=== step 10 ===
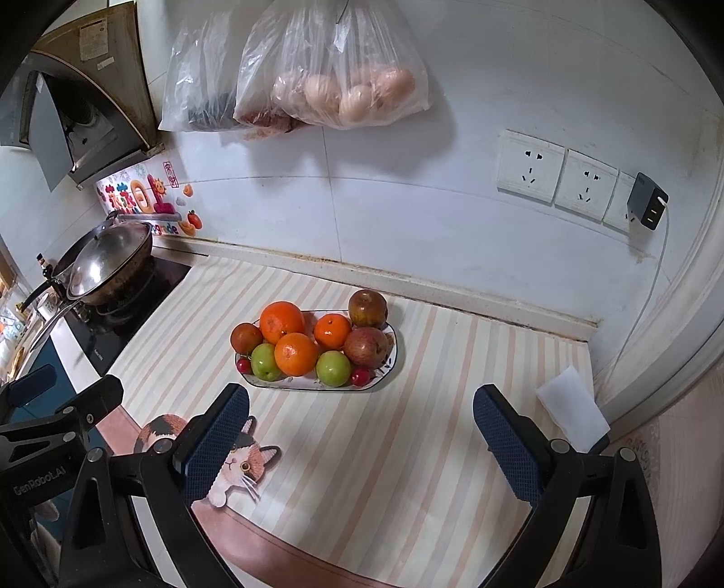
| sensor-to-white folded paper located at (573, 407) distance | 34cm |
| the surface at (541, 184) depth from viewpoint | 30cm |
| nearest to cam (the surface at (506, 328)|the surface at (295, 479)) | the surface at (295, 479) |
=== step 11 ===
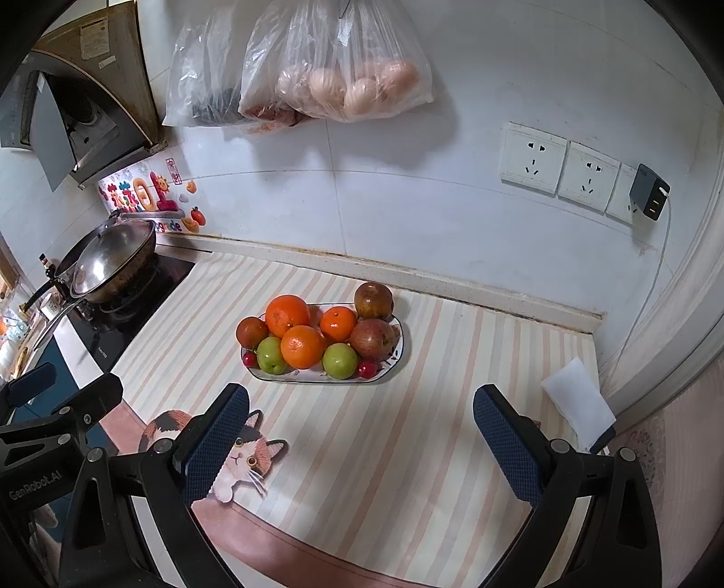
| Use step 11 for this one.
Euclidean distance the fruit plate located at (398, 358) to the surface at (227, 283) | 44cm |
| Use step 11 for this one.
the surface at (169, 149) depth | 49cm |
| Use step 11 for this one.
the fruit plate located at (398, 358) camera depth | 41cm |
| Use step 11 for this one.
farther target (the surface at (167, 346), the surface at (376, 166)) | the surface at (167, 346) |
